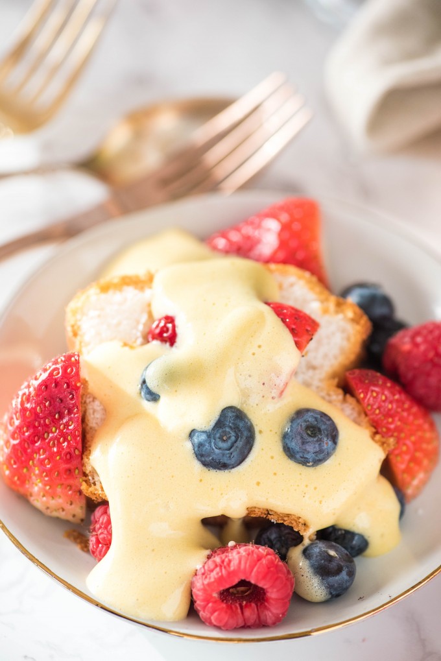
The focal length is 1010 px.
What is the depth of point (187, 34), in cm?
35.2
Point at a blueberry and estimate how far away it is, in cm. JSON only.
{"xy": [224, 440], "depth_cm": 20.8}
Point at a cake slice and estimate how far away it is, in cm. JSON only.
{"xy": [135, 322], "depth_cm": 23.6}
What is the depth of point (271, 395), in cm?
21.6
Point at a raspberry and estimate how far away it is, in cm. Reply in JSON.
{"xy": [242, 588], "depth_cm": 20.6}
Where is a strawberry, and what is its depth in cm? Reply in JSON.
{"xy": [277, 236], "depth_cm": 26.1}
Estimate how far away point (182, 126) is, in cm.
31.5
